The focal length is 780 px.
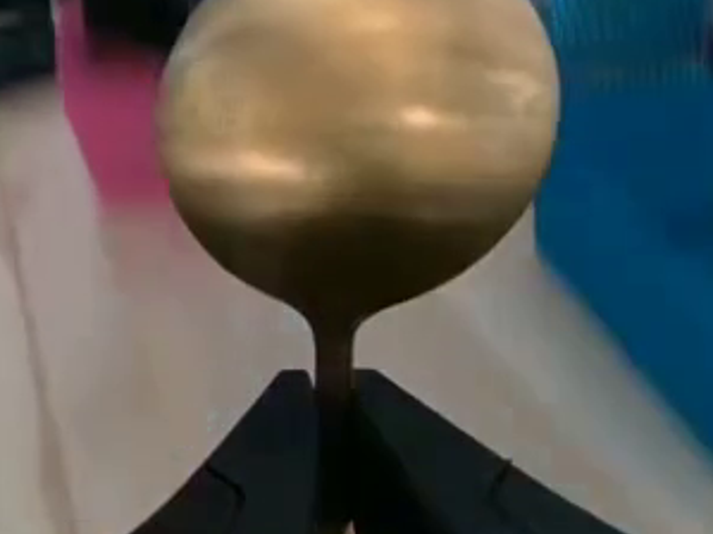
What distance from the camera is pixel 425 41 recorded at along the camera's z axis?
87 mm

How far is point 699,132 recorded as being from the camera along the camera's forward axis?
1.336 feet

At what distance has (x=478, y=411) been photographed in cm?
33.0

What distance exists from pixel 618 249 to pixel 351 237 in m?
0.252

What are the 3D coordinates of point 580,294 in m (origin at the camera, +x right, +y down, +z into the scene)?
(0.099, 0.012, 0.363)

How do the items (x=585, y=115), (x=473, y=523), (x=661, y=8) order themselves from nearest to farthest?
(x=473, y=523)
(x=585, y=115)
(x=661, y=8)

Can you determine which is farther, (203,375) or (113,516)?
(203,375)

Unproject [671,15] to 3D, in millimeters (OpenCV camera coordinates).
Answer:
(177, -144, 466)

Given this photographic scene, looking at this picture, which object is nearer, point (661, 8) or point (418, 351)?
point (418, 351)

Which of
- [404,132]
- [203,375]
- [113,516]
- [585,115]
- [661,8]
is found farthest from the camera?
[661,8]

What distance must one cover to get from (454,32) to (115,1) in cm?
15.5

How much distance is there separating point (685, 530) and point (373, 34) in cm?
26.3

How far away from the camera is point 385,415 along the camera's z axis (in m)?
0.089

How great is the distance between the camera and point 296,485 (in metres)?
0.071

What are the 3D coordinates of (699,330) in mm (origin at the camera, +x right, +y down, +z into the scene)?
(116, 22, 282)

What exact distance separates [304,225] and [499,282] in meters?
0.313

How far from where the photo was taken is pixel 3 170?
0.477 metres

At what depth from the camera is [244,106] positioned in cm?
8.7

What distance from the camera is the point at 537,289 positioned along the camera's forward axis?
0.388 m

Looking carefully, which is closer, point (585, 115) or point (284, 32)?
point (284, 32)

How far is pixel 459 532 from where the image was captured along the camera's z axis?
0.063 m

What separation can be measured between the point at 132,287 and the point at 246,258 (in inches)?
12.34
